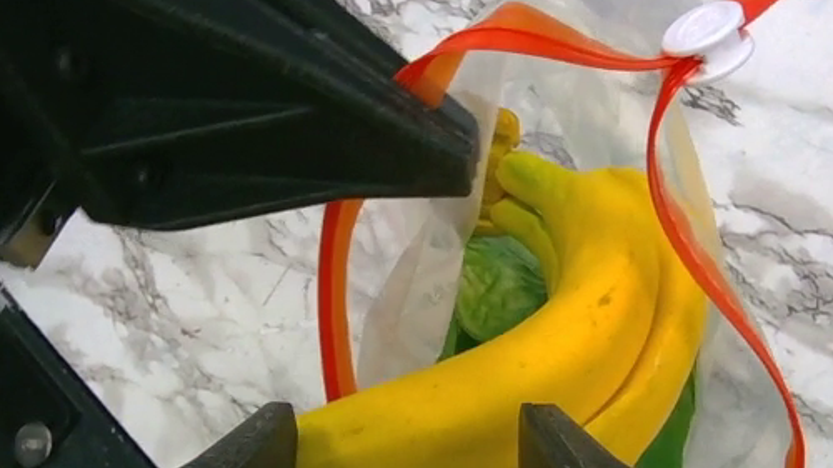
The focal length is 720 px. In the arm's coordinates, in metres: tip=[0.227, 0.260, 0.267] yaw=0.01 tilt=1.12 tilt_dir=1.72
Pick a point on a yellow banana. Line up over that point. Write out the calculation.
Yellow banana: pixel (404, 445)
Going straight down, the gripper lands at: (421, 419)
Offset right in the picture ≈ -0.004 m
Offset up in the picture ≈ -0.006 m
Picture right, in the arm's axes = (cos(yaw), sin(yaw)) = (cos(0.01), sin(0.01)) = (1.000, 0.010)
Picture up, in the arm's axes = (-sin(yaw), cos(yaw)) = (-0.010, 1.000)
Move = offset right · picture right + offset up · picture up = -0.004 · (1.000, 0.010) + (-0.006) · (-0.010, 1.000) = (-0.004, -0.006) m
New position = tip + move = (0.227, 0.260) + (-0.004, -0.006) = (0.223, 0.254) m
Distance to move = √((-0.004)² + (-0.006)²) = 0.007 m
Lined up to begin with (within 0.02 m)? 0.007 < 0.02, so yes
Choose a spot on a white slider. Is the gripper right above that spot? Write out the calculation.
White slider: pixel (708, 37)
Going straight down, the gripper lands at: (421, 419)
Offset right in the picture ≈ 0.065 m
Offset up in the picture ≈ 0.070 m
Picture right, in the arm's axes = (cos(yaw), sin(yaw)) = (cos(0.01), sin(0.01)) = (1.000, 0.010)
Picture up, in the arm's axes = (-sin(yaw), cos(yaw)) = (-0.010, 1.000)
Move = offset right · picture right + offset up · picture up = 0.065 · (1.000, 0.010) + 0.070 · (-0.010, 1.000) = (0.064, 0.071) m
New position = tip + move = (0.227, 0.260) + (0.064, 0.071) = (0.291, 0.331) m
Distance to move = √(0.064² + 0.071²) = 0.096 m
Lined up (within 0.02 m)? 0.096 ≥ 0.02, so no
